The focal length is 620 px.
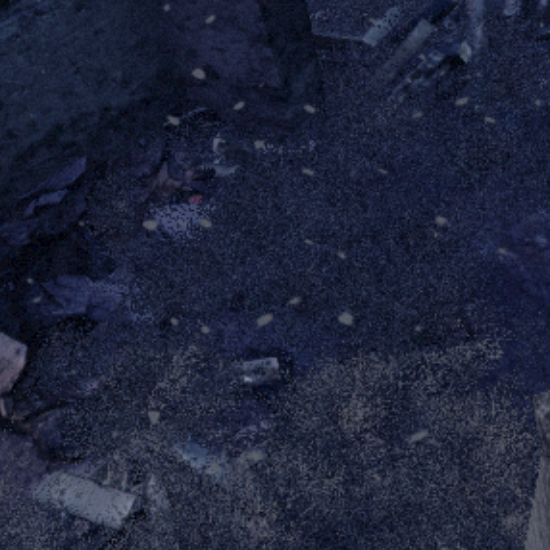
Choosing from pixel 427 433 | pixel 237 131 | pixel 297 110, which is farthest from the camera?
pixel 237 131

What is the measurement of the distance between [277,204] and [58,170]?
237cm

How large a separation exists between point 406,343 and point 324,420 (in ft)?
2.94

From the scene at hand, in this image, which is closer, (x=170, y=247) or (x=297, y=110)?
(x=170, y=247)

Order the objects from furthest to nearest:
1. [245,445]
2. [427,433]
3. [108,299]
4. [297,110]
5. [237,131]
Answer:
[237,131] → [297,110] → [108,299] → [245,445] → [427,433]

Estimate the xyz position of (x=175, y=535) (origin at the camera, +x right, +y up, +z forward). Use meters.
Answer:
(-0.66, -1.61, 4.20)

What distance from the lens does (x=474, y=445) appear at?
411 centimetres

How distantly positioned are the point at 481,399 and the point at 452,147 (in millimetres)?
2383

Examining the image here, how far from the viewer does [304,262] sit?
519cm

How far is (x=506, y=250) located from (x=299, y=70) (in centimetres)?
241

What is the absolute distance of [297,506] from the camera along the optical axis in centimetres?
407

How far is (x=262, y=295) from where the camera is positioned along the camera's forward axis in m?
4.96

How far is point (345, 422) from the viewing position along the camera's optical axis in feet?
14.2

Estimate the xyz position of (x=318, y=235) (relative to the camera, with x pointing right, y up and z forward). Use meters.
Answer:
(0.32, 0.35, 5.04)

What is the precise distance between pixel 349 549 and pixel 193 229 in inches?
108

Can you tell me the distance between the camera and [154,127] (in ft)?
21.1

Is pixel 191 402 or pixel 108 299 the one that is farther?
pixel 108 299

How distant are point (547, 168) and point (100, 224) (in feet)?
12.8

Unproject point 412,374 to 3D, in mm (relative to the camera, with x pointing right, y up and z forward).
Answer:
(924, -639, 4597)

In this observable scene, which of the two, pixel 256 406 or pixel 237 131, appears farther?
pixel 237 131

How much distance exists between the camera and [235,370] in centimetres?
481

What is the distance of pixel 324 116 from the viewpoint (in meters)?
6.13

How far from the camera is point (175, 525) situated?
408 cm
